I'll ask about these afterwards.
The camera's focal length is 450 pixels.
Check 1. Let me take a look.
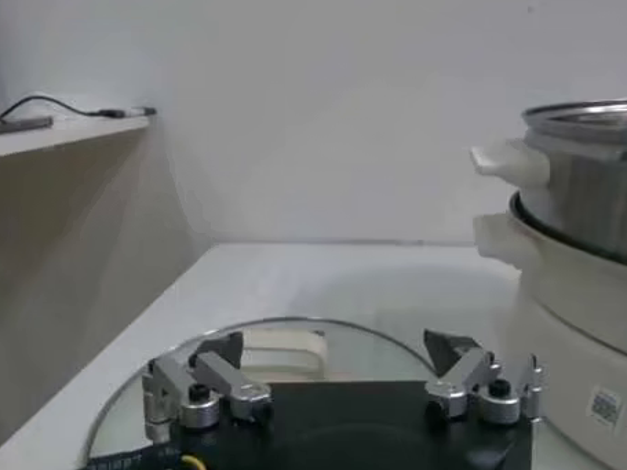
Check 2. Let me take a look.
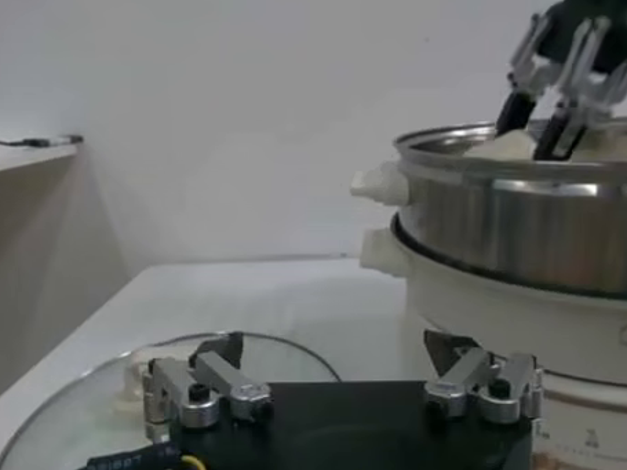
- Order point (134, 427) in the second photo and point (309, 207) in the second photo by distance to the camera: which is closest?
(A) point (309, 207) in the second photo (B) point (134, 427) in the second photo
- B
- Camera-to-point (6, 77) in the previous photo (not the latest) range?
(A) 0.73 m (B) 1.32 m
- A
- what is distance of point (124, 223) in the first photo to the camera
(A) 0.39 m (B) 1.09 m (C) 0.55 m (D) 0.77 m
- D
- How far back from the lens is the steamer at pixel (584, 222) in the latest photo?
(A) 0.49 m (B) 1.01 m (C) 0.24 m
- C
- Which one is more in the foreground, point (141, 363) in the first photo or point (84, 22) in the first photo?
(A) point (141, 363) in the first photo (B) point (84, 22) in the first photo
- A
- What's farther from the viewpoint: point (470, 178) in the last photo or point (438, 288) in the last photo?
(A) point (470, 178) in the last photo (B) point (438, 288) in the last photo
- B
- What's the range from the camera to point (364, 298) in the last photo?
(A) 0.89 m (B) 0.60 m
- B
